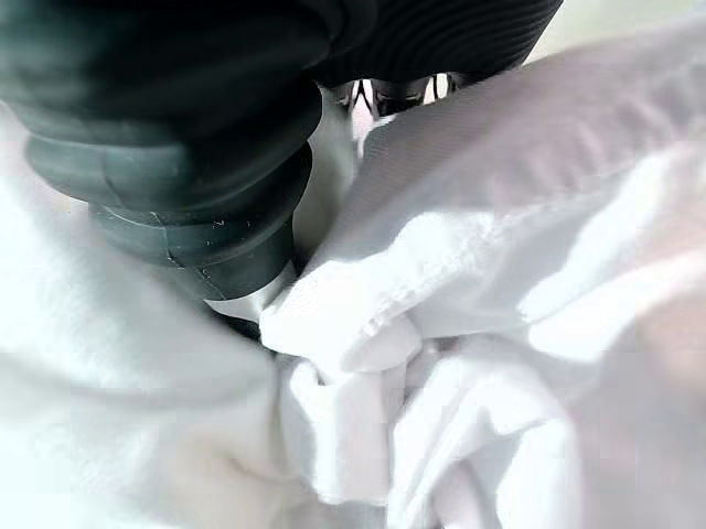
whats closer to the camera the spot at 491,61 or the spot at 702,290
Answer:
the spot at 491,61
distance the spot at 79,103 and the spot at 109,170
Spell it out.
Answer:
one centimetre
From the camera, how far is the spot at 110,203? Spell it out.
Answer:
six centimetres
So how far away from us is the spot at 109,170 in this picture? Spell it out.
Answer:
five centimetres
